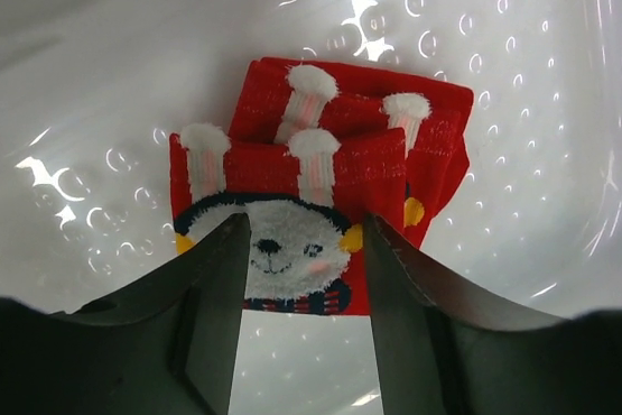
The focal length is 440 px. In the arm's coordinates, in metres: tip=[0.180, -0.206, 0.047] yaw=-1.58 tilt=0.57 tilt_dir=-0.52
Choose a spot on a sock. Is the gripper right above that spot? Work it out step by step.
Sock: pixel (308, 190)
Spot straight below the gripper: (303, 218)
Gap right in the image ≈ 0.001 m
Gap up in the image ≈ 0.012 m
Image right, in the arm's axes = (cos(yaw), sin(yaw)) = (cos(-1.58), sin(-1.58)) = (-0.009, -1.000)
Image up, in the arm's axes = (-sin(yaw), cos(yaw)) = (1.000, -0.009)
Move = gap right × image right + gap up × image up = 0.001 × (-0.009, -1.000) + 0.012 × (1.000, -0.009) = (0.012, -0.001) m
Goal = tip + move = (0.180, -0.206) + (0.012, -0.001) = (0.192, -0.207) m
Distance to move = √(0.012² + (-0.001)²) = 0.012 m
Lined up (within 0.02 m)? 0.012 < 0.02, so yes
